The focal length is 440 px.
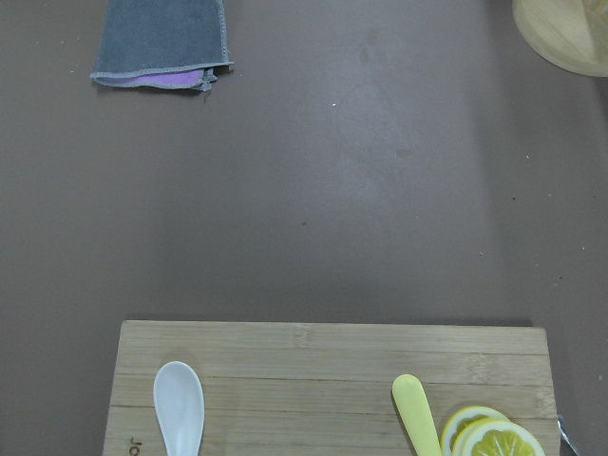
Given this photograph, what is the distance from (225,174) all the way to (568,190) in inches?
12.03

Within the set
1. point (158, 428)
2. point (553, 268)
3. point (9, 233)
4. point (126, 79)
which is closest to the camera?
point (158, 428)

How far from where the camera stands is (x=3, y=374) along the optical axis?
355mm

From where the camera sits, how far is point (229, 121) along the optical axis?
1.378 feet

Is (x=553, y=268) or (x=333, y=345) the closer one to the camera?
(x=333, y=345)

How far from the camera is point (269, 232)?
1.261 ft

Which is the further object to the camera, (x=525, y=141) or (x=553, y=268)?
(x=525, y=141)

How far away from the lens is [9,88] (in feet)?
1.443

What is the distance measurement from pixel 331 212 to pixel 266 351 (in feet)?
0.429

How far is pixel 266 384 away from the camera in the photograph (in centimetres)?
33.0

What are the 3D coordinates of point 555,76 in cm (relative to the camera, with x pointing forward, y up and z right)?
(42.2, 14.5, 24.1)

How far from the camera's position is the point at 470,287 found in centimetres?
36.3

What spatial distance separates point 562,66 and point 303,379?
0.379 m

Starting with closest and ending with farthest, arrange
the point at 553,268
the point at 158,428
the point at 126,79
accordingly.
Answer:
the point at 158,428 → the point at 553,268 → the point at 126,79

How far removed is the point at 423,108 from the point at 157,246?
275 millimetres

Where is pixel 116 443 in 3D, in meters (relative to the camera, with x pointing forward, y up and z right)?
(0.321, -0.159, -0.138)

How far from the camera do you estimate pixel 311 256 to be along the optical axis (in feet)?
1.234

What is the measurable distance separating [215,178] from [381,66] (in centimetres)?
19.6

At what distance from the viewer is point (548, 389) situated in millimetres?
320

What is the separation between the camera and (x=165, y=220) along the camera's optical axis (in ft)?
1.283

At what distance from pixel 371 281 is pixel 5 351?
1.012 feet

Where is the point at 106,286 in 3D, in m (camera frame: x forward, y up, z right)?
(0.375, -0.051, -0.169)

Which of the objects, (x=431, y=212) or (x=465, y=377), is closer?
(x=465, y=377)
